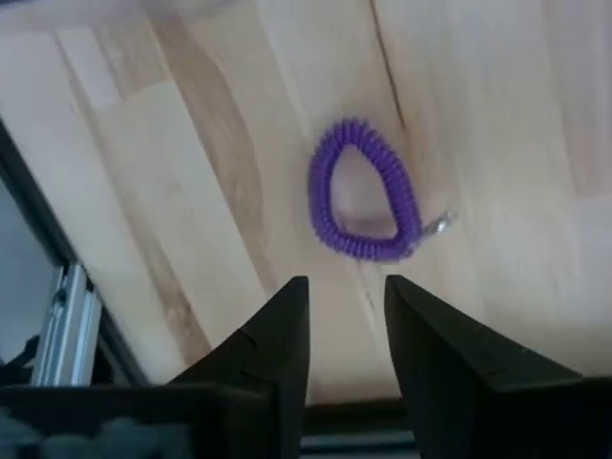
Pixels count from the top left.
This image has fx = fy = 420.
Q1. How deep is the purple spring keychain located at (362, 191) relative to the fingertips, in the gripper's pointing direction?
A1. 0.064 metres

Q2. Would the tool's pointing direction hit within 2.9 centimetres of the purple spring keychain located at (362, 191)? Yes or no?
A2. yes

